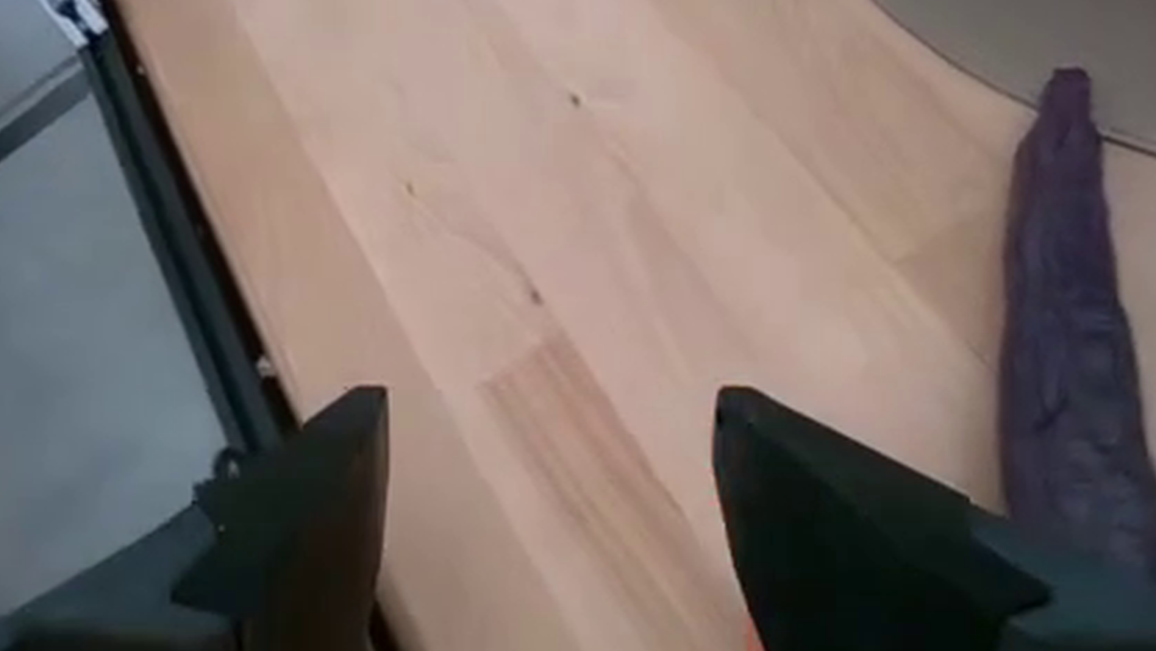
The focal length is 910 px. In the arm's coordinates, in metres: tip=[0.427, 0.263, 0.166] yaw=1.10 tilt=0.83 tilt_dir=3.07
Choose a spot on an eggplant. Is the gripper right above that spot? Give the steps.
Eggplant: pixel (1082, 349)
Where the gripper would land: (756, 544)
Offset right in the image ≈ 0.085 m
Offset up in the image ≈ 0.040 m
Image right, in the arm's axes = (cos(yaw), sin(yaw)) = (cos(1.10), sin(1.10)) = (0.454, 0.891)
Image up, in the arm's axes = (-sin(yaw), cos(yaw)) = (-0.891, 0.454)
Move = offset right · image right + offset up · image up = 0.085 · (0.454, 0.891) + 0.040 · (-0.891, 0.454) = (0.003, 0.094) m
New position = tip + move = (0.427, 0.263) + (0.003, 0.094) = (0.430, 0.357) m
Length of the move = √(0.003² + 0.094²) = 0.094 m
Lined up (within 0.02 m)? 0.094 ≥ 0.02, so no
